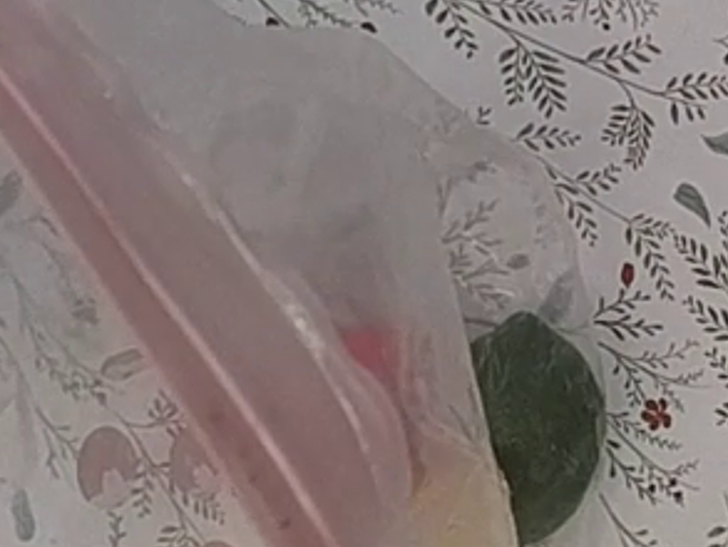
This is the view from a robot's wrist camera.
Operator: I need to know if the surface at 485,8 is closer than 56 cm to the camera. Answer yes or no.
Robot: yes
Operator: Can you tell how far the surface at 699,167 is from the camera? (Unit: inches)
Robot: It's about 14.8 in away.
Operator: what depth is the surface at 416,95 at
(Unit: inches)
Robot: Estimated at 14.8 in.
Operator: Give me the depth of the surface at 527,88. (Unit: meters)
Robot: I'd say 0.378 m.
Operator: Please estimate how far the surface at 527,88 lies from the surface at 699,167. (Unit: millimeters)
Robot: The distance is about 90 mm.
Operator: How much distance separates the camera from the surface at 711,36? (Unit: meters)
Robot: I'd estimate 0.386 m.
